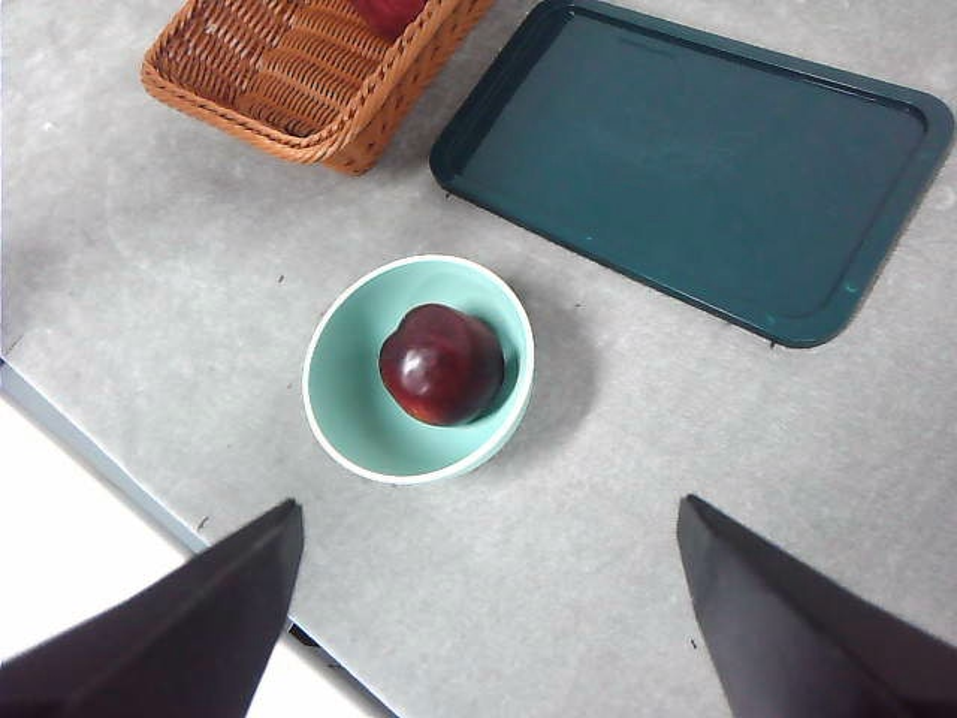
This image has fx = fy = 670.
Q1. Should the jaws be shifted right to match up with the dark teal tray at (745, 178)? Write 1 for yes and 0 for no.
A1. 1

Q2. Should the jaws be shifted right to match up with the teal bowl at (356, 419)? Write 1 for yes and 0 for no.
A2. 0

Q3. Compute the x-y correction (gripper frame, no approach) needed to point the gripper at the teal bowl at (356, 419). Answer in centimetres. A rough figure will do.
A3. Left 7 centimetres, then down 9 centimetres.

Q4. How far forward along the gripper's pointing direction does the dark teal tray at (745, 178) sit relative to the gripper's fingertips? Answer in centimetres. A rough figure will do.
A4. 28 centimetres.

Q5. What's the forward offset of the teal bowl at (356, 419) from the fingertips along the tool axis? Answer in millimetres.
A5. 226 millimetres.

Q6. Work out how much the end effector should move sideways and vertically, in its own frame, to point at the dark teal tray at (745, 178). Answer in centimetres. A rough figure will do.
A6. Right 14 centimetres, then up 3 centimetres.

